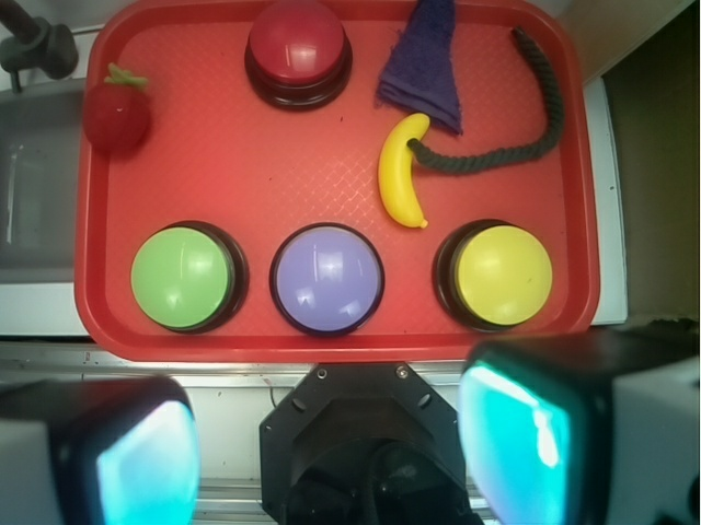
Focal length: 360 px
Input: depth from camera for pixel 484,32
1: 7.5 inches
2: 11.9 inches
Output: 2
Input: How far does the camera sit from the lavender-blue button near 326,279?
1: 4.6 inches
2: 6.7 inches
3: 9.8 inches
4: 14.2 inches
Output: 3
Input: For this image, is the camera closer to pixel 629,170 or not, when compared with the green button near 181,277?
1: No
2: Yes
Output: 1
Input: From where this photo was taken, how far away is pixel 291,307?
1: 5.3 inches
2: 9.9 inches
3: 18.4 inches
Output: 2
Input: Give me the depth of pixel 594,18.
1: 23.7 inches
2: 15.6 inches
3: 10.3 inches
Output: 3
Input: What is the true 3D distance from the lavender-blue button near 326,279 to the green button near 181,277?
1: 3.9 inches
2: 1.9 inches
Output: 1
